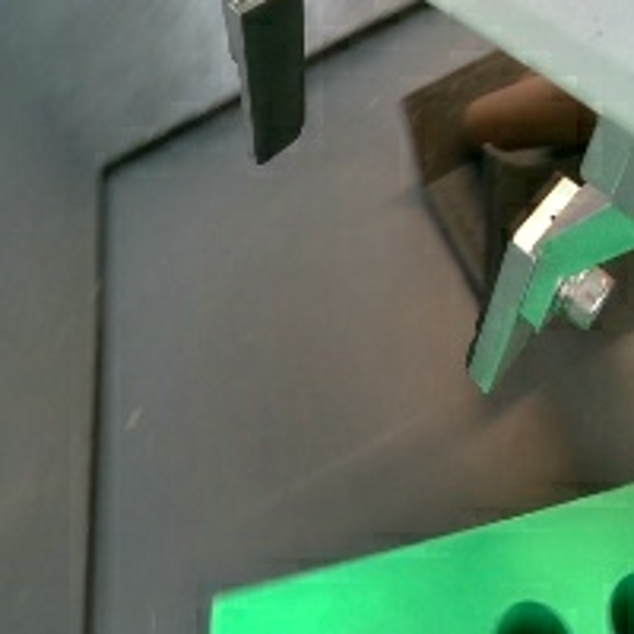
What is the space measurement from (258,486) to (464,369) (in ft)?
0.345

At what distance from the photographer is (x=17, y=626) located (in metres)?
0.200

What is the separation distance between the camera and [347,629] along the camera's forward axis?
14.4 centimetres

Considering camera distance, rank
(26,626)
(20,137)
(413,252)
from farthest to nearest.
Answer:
(20,137) → (413,252) → (26,626)

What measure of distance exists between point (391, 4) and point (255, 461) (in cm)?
28.6

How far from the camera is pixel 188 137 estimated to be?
0.391 meters

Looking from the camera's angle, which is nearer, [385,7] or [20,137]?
[20,137]

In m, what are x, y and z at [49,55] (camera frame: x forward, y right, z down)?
(0.384, -0.201, -0.148)

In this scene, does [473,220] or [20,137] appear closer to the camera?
[473,220]

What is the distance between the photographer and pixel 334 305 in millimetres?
271

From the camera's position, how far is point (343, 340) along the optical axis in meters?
0.259

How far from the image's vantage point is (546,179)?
7.82 inches

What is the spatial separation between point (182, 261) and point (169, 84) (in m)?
0.125

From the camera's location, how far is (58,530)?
228 millimetres

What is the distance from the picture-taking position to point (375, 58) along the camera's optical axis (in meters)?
0.376

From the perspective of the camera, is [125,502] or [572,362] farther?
[125,502]

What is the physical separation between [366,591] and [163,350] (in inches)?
7.16

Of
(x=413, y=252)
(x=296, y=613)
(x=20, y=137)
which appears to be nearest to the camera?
(x=296, y=613)

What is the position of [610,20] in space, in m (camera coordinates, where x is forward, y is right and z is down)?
(0.060, 0.036, -0.028)

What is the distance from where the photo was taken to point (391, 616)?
14.2cm

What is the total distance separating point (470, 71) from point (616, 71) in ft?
0.787

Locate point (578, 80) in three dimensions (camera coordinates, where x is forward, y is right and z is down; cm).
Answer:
(6.5, 3.5, -2.4)

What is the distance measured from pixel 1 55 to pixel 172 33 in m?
0.128
